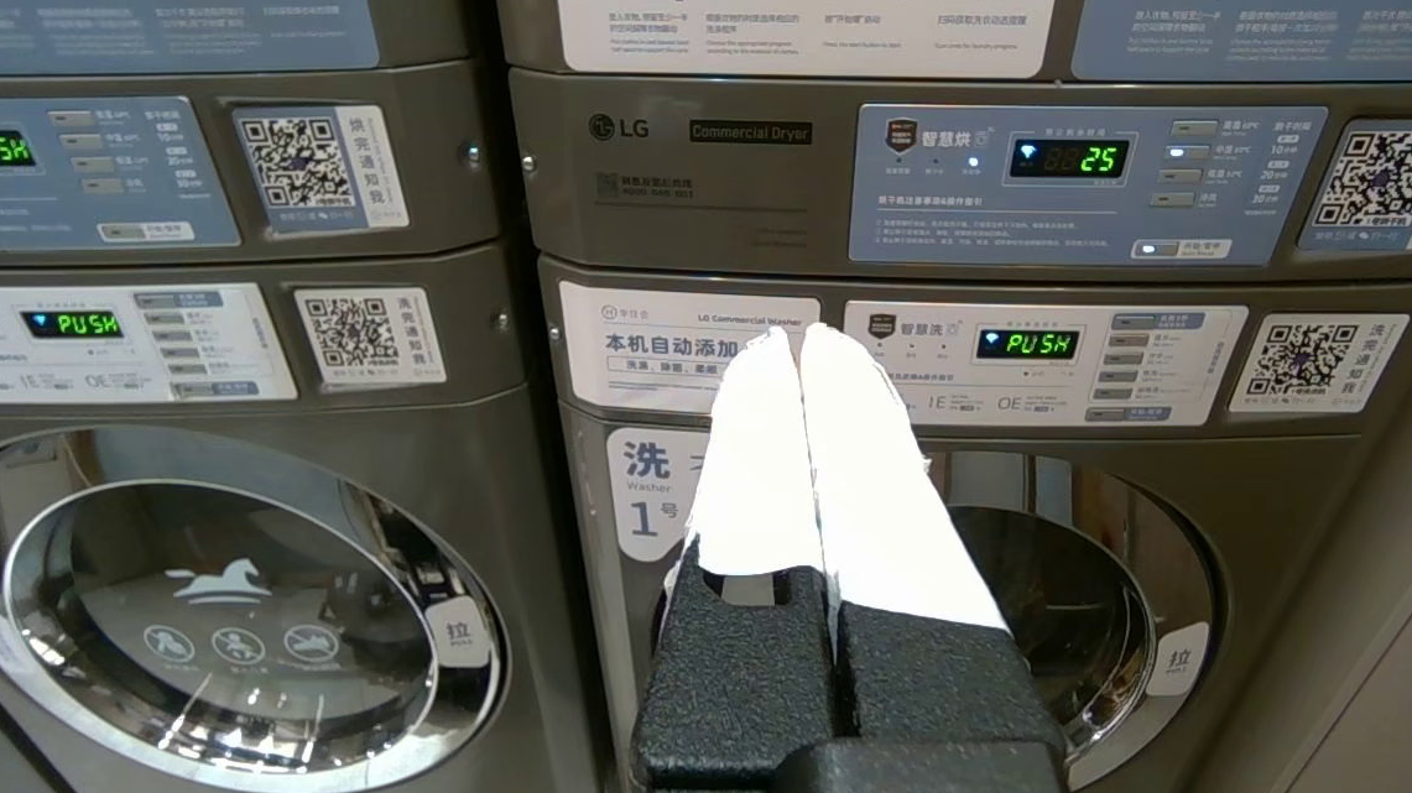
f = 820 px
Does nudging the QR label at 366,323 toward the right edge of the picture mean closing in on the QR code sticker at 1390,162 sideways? Yes
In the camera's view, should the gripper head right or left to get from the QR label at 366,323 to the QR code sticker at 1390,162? Right
